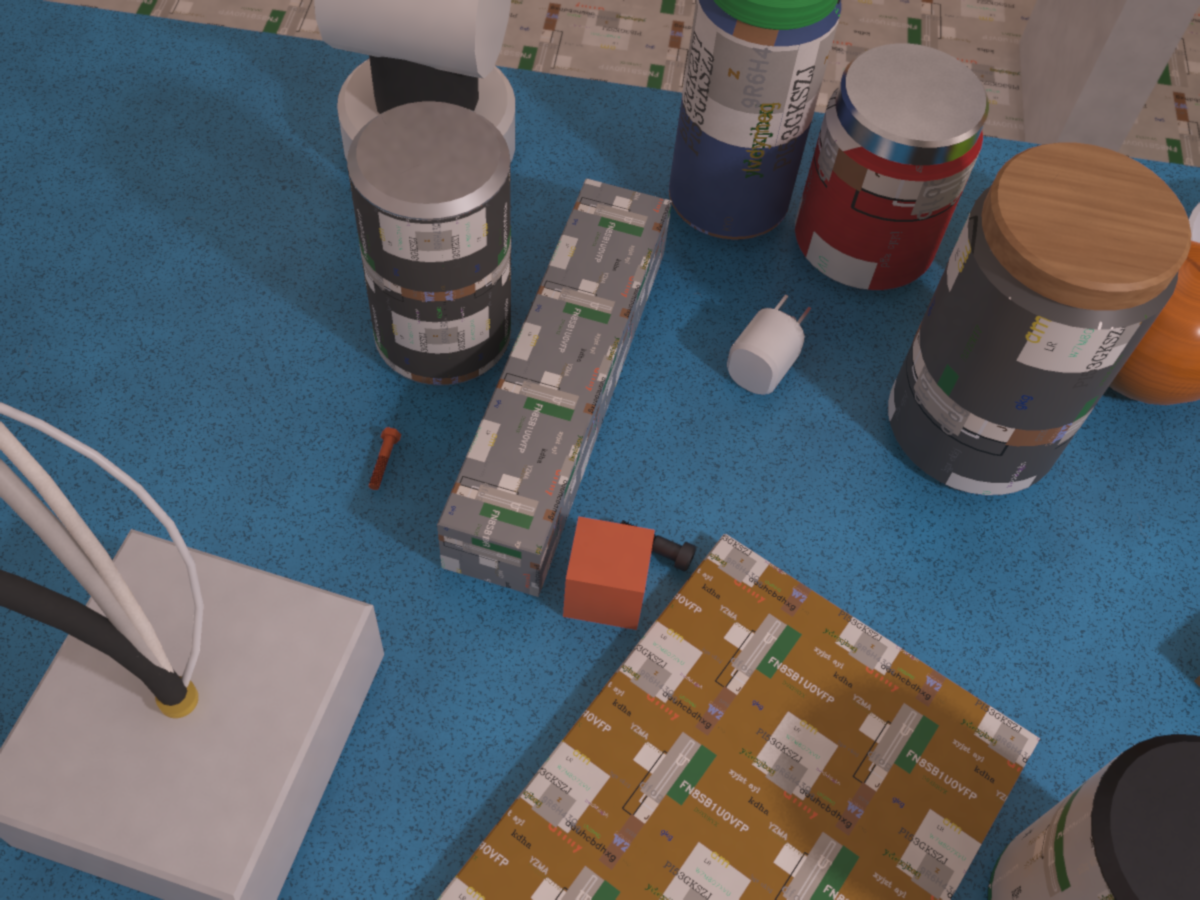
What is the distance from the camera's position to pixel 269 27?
192.3 centimetres

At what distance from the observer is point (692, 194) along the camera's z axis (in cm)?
62.8

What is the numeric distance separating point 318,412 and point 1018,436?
0.313 m

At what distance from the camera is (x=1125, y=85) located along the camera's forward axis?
162.7cm

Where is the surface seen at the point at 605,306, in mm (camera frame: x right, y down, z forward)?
(3, -66, 569)

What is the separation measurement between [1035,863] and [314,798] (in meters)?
0.263

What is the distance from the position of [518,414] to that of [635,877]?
0.640 ft

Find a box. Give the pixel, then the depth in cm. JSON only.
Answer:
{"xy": [554, 391], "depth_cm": 54.2}

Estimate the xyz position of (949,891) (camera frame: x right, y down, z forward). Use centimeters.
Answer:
(13.1, 16.6, 46.6)

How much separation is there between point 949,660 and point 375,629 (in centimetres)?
24.2

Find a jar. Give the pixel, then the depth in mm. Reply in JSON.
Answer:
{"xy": [890, 165], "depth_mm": 564}

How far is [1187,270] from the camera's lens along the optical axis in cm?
55.8

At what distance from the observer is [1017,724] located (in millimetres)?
503

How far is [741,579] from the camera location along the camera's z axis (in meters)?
0.531

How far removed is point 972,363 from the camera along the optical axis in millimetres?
506

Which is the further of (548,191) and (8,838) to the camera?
(548,191)

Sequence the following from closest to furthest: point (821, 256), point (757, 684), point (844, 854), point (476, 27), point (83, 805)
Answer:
point (83, 805), point (844, 854), point (757, 684), point (476, 27), point (821, 256)

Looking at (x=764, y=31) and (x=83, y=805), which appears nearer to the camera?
(x=83, y=805)

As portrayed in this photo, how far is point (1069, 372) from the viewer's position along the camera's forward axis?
48.7cm
